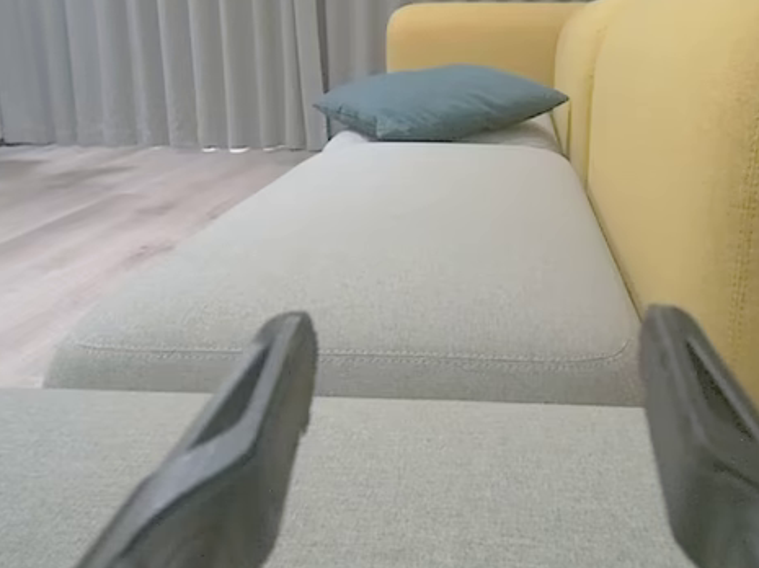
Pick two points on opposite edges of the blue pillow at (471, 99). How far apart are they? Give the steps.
Physical span ≈ 53.5 cm
Opposite edges: (328, 117), (555, 90)
Span in pixels = √((555 − 328)² + (117 − 90)²) = 229 px
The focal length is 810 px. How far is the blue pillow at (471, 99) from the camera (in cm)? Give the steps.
Depth = focal length × physical span ÷ span in pixels = 810 × 53.5 ÷ 229 = 189.2 cm
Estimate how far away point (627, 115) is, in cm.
109.0
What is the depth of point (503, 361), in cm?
68.8
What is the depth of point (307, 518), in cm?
37.3
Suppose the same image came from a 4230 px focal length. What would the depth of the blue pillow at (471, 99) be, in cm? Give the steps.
Depth = focal length × physical span ÷ span in pixels = 4230 × 53.5 ÷ 229 = 988.2 cm
